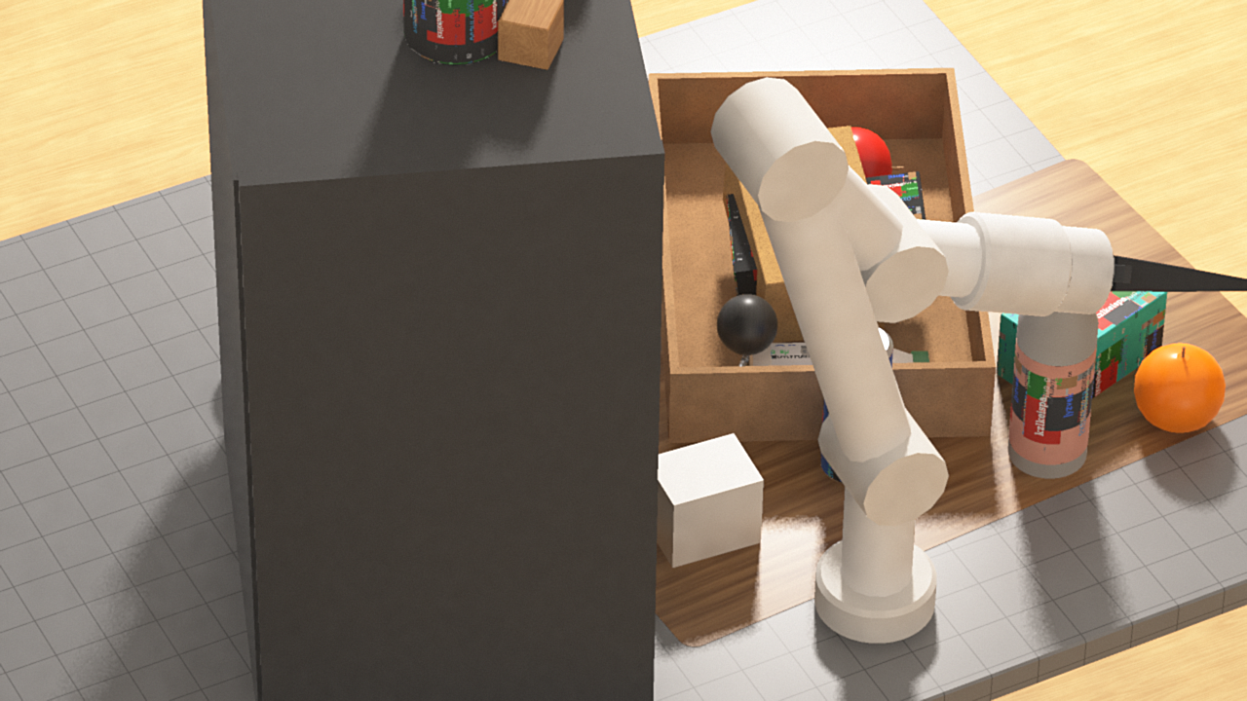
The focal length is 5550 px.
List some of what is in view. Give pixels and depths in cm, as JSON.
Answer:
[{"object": "ball", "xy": [746, 324], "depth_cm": 444.3}]

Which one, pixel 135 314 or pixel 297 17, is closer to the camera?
pixel 297 17

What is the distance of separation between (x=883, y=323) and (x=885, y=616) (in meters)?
0.34

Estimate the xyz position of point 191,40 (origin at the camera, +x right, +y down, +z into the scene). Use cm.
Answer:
(-45.8, -32.9, 589.4)

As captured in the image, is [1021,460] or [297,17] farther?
[1021,460]

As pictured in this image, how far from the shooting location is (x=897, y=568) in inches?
168.40

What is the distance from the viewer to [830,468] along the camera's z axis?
14.534 feet

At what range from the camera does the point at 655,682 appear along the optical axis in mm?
4270

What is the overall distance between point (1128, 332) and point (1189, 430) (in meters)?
0.10

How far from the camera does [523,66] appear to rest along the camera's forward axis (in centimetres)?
394.7

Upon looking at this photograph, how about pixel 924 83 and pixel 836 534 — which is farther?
pixel 924 83

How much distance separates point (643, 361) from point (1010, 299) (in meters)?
0.33

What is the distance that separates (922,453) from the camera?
4.19m

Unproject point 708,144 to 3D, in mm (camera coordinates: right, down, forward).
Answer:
(73, -176, 4747)

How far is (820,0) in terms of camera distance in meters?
4.90

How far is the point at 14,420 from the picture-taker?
14.710 ft

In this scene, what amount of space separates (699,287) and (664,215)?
0.256 feet

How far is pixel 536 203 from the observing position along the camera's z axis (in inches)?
153.23
